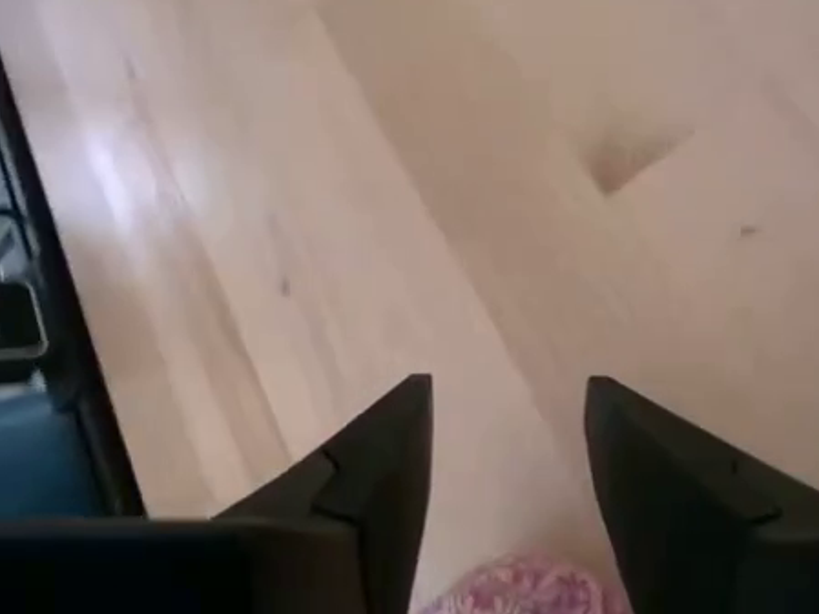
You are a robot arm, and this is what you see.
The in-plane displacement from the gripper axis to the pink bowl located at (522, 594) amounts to 0.6 centimeters to the right and 7.6 centimeters down.
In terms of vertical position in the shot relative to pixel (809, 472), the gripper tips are further up.
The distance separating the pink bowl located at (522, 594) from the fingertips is 8.1 centimeters.
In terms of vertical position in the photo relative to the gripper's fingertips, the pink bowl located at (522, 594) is further down.
